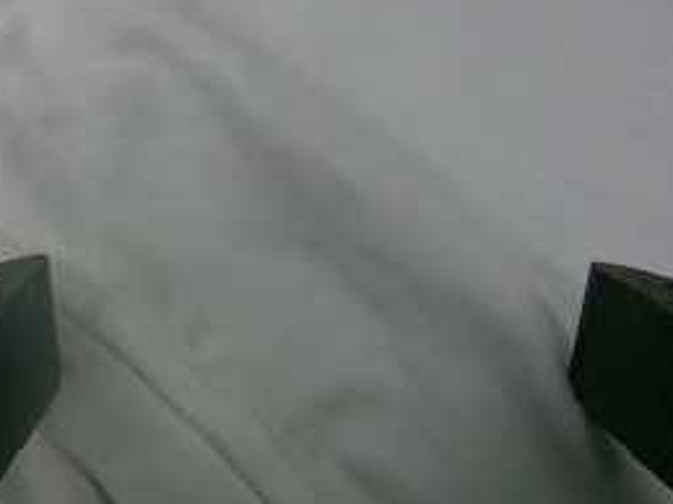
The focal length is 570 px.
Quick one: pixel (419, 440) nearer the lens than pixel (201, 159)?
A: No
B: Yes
B
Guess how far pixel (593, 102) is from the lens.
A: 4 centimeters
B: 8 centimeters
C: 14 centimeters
C
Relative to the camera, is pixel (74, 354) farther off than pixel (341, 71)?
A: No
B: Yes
A
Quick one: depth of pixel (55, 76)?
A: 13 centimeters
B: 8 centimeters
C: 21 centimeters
A
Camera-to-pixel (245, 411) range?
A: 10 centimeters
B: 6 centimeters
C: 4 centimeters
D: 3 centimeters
A
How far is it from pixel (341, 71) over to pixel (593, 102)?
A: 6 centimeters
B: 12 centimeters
A
